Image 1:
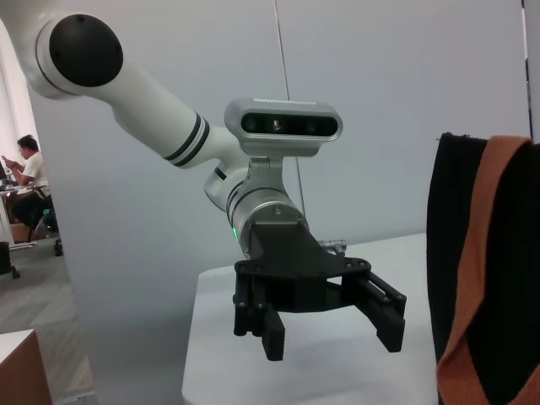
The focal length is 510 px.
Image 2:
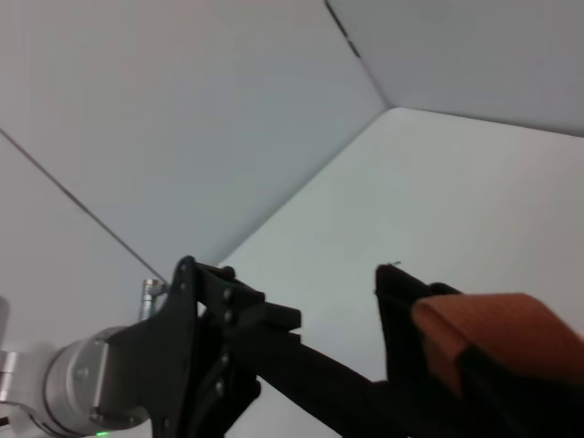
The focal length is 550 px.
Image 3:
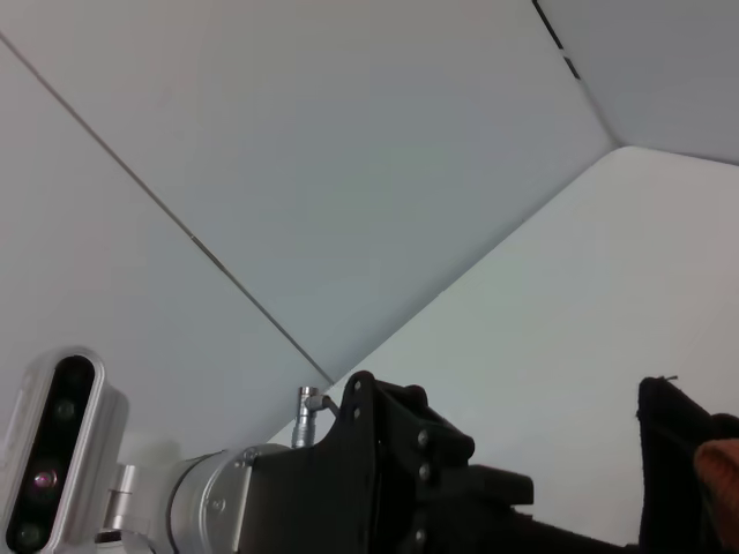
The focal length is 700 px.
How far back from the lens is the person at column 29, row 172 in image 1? 450.3 cm
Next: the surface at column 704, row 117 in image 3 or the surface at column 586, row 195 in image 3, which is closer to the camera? The surface at column 704, row 117 in image 3
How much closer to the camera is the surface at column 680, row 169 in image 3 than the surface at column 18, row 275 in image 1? 317.0 cm
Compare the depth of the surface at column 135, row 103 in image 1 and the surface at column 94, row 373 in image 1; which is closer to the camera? The surface at column 135, row 103 in image 1
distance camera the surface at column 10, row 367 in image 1 119.7 cm
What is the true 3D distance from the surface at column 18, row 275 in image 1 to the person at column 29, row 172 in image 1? 108.6 cm
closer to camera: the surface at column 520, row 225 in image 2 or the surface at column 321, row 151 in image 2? The surface at column 520, row 225 in image 2
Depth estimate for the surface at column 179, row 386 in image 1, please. 86.9 cm
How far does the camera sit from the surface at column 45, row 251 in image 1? 455.7 cm
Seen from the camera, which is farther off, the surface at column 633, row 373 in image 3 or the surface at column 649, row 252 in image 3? The surface at column 649, row 252 in image 3
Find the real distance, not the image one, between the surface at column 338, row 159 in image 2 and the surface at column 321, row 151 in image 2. 2.6 cm
